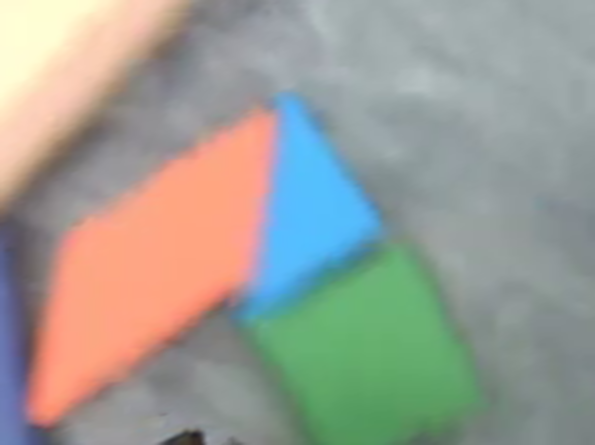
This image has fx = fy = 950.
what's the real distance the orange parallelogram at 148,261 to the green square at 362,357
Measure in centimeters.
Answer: 4.5 cm
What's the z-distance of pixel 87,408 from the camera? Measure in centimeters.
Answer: 18.0 cm
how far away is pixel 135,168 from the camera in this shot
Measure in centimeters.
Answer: 18.9 cm
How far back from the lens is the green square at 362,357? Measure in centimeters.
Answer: 18.3 cm
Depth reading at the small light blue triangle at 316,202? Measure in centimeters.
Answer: 18.7 cm
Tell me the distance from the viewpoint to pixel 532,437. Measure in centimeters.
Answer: 19.8 cm
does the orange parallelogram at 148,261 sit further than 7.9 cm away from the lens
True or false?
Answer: True
